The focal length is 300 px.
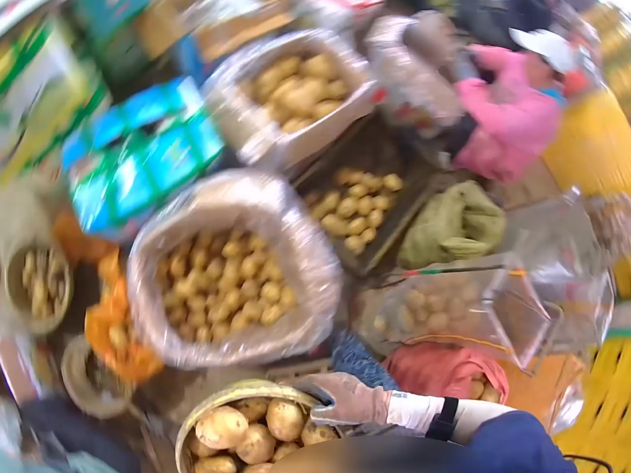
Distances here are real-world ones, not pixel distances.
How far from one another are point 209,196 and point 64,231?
0.665 meters

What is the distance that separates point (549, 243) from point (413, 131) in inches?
29.62

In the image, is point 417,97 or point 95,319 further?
point 417,97

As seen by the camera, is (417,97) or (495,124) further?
(417,97)

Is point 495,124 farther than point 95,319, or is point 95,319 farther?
point 495,124

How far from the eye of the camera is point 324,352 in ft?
3.503

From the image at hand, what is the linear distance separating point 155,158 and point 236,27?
0.583m

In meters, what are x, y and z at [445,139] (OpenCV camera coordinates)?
(0.607, -0.440, 1.245)

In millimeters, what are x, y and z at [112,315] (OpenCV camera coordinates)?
(-618, 257, 751)

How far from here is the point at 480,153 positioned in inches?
42.44

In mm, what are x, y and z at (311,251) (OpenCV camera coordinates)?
(-12, 39, 814)

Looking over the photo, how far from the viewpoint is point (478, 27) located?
4.307 feet

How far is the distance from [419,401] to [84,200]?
888mm

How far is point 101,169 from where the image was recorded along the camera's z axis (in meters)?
0.655

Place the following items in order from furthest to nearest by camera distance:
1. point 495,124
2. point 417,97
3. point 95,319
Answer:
1. point 417,97
2. point 495,124
3. point 95,319

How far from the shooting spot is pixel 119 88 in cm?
104.0

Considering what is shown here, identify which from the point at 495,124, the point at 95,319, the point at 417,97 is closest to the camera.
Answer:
the point at 95,319

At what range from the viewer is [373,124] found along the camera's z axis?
3.905 ft

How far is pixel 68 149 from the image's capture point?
64.8cm

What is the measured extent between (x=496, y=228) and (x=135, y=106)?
4.014 ft

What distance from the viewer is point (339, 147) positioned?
42.21 inches

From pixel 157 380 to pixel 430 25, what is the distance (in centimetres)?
178.2

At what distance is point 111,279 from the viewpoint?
870 millimetres
